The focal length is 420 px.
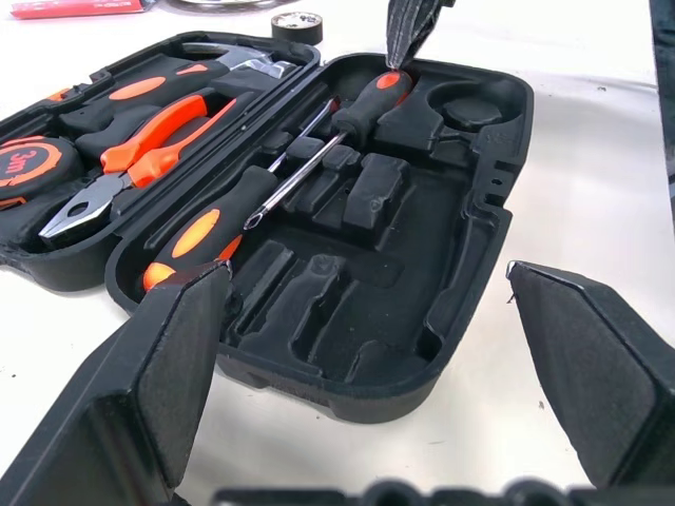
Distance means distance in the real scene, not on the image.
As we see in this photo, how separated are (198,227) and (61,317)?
0.253ft

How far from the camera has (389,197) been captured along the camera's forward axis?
0.200 metres

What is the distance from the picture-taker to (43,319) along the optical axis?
190mm

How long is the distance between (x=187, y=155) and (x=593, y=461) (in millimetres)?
213

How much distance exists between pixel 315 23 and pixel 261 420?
36.7 cm

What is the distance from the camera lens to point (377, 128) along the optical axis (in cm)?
24.7

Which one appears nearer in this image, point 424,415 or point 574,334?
point 574,334

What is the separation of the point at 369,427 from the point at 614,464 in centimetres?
9.3

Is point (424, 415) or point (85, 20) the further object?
point (85, 20)

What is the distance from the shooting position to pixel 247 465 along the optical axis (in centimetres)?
14.3

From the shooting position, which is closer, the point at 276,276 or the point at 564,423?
the point at 564,423

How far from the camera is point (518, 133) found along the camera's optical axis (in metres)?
0.224

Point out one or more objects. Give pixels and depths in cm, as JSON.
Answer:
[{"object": "small dark tape roll", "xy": [296, 24], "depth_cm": 39.4}]

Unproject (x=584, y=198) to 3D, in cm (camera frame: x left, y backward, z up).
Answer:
(-13.6, -22.6, 3.1)

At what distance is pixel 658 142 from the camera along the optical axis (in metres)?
0.257

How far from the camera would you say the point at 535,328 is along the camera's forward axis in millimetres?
92

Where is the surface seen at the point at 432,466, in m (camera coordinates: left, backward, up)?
(-0.032, -0.137, -0.070)

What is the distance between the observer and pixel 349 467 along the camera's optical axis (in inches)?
5.50
